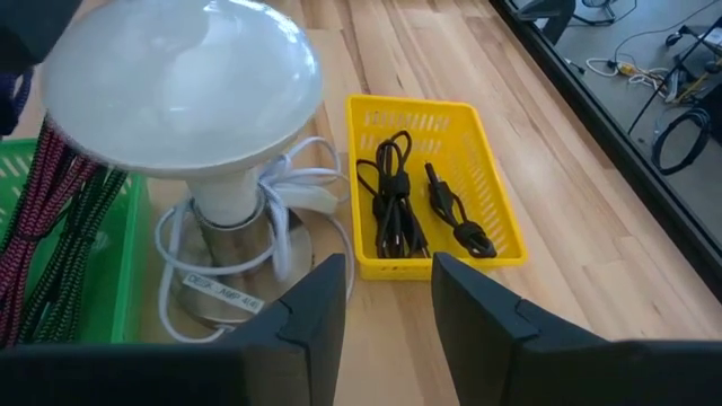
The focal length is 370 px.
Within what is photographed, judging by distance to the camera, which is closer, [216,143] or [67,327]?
[216,143]

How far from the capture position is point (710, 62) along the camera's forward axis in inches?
81.67

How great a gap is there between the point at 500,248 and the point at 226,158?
0.203 m

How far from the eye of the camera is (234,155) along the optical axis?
0.113m

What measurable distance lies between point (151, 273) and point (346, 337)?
139 millimetres

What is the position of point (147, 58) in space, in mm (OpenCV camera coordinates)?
(-67, -47, 116)

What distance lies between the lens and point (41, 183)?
199 mm

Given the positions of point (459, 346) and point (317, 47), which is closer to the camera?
point (459, 346)

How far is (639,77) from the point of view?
6.992 ft

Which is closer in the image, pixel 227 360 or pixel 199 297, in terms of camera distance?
pixel 227 360

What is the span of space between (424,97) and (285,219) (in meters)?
0.258

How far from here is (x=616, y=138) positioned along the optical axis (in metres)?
0.376

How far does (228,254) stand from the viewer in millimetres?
201

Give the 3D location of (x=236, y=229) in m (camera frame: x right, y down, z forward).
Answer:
(-0.061, 0.012, 0.186)

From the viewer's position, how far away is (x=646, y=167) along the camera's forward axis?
35.9 cm

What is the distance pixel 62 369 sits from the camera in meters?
0.035

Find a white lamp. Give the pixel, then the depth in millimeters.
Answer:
(181,78), 116 millimeters

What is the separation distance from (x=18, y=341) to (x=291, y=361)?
23.8 cm

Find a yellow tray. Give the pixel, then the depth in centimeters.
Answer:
[496, 214], 26.3 centimeters
